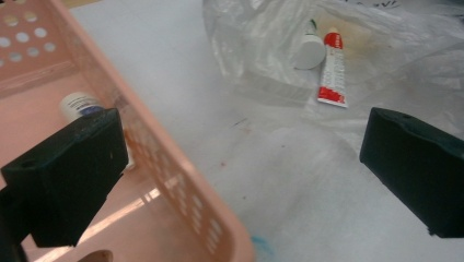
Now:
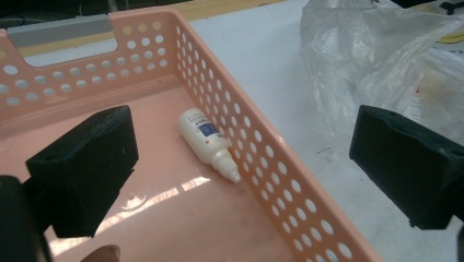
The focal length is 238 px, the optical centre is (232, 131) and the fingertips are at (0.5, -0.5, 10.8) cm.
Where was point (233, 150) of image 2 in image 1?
[127, 132]
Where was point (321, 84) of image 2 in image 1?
[220, 44]
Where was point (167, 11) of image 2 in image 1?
out of view
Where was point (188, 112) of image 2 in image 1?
[69, 98]
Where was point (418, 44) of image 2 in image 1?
out of view
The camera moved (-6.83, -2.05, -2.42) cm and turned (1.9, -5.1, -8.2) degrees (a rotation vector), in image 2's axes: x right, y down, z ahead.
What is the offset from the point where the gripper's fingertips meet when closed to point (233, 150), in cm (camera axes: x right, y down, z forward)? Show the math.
Same point in image 1: (127, 132)
Lens distortion: small
Without the rotation = (127, 132) rotated by (-1.9, 5.1, 8.2) degrees = (152, 127)
Disparity in x = 152 - 233 = -81 px
Pixels from centre = 152 - 232 = -80 px
Depth = (focal length * move right - pixels from centre * move ahead) / disparity = (238 * (-6.83) - (-80) * (-2.42)) / (-81) = (-1625.54 - 193.6) / (-81) = -1819.14 / (-81) = 22.5 cm
Right of the camera = (x - centre x) * depth / focal length = (233 - 232) * 22.5 / 238 = 0.1 cm
Down from the camera = (y - centre y) * depth / focal length = (150 - 131) * 22.5 / 238 = 1.8 cm
Offset = (right, down, depth) - fingertips = (0.1, 1.8, 22.5) - (0.5, -0.5, 10.8) = (-0.4, 2.3, 11.7) cm
Between the fingers? no
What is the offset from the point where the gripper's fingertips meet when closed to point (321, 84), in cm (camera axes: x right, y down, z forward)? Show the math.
Same point in image 1: (220, 44)
Lens distortion: small
Without the rotation = (220, 44) rotated by (-1.9, 5.1, 8.2) degrees = (253, 53)
Disparity in x = 253 - 321 = -68 px
Pixels from centre = 253 - 232 = 21 px
Depth = (focal length * move right - pixels from centre * move ahead) / disparity = (238 * (-6.83) - 21 * (-2.42)) / (-68) = (-1625.54 - (-50.82)) / (-68) = -1574.72 / (-68) = 23.2 cm
Right of the camera = (x - centre x) * depth / focal length = (321 - 232) * 23.2 / 238 = 8.7 cm
Down from the camera = (y - centre y) * depth / focal length = (84 - 131) * 23.2 / 238 = -4.6 cm
Offset = (right, down, depth) - fingertips = (8.7, -4.6, 23.2) - (0.5, -0.5, 10.8) = (8.2, -4.1, 12.4) cm
Between the fingers? no
